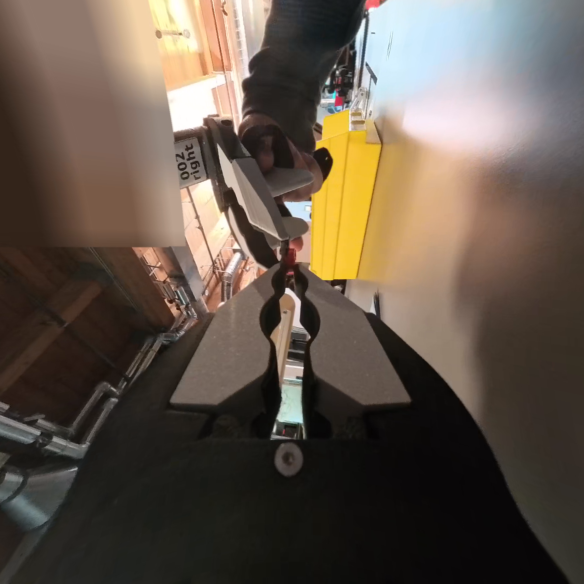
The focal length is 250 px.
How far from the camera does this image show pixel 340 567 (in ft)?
0.12

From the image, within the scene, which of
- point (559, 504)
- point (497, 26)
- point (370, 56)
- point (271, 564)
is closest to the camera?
point (271, 564)

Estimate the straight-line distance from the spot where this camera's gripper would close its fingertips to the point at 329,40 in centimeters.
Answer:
21.1

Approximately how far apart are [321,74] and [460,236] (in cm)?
21.8

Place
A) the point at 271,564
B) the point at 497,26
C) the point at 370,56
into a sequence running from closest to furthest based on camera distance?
the point at 271,564 → the point at 497,26 → the point at 370,56

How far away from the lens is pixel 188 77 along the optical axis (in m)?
3.98

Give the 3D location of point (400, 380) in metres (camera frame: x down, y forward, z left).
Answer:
(0.025, 0.071, -0.031)

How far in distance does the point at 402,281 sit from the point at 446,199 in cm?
7.9

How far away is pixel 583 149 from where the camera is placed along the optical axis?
0.206ft

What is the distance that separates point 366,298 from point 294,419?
4.82 m

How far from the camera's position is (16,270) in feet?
7.07

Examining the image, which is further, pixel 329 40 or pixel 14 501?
pixel 14 501

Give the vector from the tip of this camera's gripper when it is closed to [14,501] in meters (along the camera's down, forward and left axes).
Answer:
(1.528, 1.620, 2.010)

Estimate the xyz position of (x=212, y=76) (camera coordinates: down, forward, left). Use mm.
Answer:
(-3662, 4158, 1345)

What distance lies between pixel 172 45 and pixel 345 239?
509.5 cm

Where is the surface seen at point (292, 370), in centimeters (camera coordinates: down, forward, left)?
(138.8, 432.5, -1.3)

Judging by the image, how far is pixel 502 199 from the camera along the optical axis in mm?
91

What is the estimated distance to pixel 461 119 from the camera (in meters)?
0.13

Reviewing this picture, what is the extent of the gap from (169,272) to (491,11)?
3.54 m

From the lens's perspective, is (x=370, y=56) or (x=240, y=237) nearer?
(x=240, y=237)

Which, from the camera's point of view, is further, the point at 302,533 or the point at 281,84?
the point at 281,84

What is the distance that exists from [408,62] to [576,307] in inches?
12.55

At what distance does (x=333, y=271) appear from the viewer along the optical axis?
1.749 ft

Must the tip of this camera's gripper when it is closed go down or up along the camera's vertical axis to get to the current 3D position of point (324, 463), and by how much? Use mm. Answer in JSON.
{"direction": "down", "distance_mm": 50}

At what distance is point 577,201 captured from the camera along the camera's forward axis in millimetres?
63

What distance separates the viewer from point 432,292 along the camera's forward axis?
0.14m

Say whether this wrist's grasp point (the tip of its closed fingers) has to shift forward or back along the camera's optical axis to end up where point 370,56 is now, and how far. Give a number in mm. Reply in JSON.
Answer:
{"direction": "forward", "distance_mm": 609}
